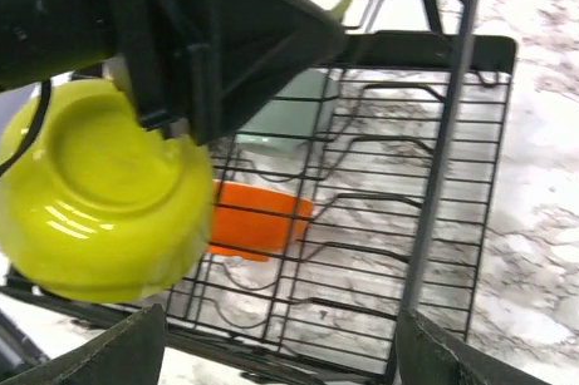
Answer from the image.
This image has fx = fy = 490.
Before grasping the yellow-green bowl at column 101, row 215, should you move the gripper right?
No
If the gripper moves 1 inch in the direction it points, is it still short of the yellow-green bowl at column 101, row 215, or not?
Yes
